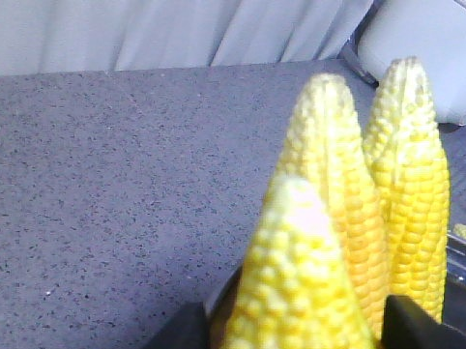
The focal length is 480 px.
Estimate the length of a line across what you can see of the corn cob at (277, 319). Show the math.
True size: about 3.0 cm
Edges: (229, 319), (364, 319)
Size in pixels = 364 - 229 = 135 px
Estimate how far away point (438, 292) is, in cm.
19.8
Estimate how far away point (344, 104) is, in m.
0.142
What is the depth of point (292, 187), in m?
0.104
